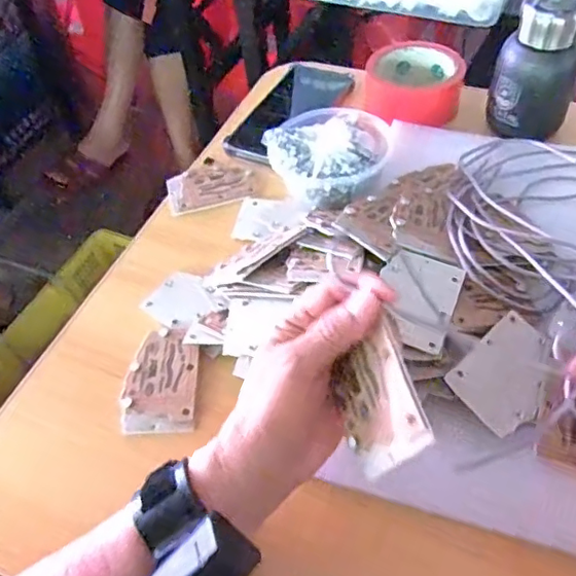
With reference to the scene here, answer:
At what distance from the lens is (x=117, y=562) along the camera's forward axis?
0.308 metres

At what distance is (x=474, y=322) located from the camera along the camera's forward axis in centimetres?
41.2

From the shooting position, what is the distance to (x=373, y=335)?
0.313 meters

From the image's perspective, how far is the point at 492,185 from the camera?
52.3 cm

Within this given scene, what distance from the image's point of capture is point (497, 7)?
656 millimetres

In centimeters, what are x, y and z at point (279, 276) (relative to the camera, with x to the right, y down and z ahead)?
(-0.6, -0.9, 43.2)

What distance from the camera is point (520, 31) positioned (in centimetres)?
52.3

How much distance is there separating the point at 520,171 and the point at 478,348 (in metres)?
0.210

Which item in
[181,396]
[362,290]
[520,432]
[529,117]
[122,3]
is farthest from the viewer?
[122,3]

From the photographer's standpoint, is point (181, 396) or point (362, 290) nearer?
point (362, 290)

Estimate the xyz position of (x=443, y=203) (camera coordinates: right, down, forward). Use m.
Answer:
(0.127, -0.069, 0.482)

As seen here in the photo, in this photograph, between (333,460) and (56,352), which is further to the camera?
(56,352)

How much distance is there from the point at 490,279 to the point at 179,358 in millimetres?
239

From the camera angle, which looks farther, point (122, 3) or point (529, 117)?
point (122, 3)

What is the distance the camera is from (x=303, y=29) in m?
1.011

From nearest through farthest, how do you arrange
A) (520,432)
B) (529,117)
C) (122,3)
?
(520,432) < (529,117) < (122,3)

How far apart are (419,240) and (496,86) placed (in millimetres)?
216

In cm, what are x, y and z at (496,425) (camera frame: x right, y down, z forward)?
(13.1, 8.7, 37.4)

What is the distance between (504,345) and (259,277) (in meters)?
0.178

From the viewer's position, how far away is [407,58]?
2.112 feet

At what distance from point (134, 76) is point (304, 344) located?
1279 millimetres

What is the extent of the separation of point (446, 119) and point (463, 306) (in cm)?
28.3

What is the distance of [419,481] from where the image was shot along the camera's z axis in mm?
346
